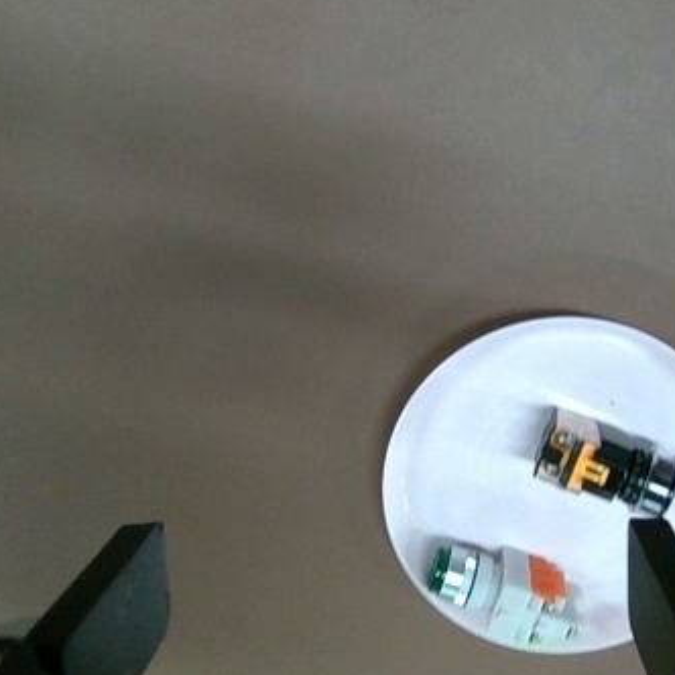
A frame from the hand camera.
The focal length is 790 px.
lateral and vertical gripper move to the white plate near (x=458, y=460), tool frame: Right: 2 centimeters, down: 8 centimeters.
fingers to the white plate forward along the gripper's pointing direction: 24 centimeters.
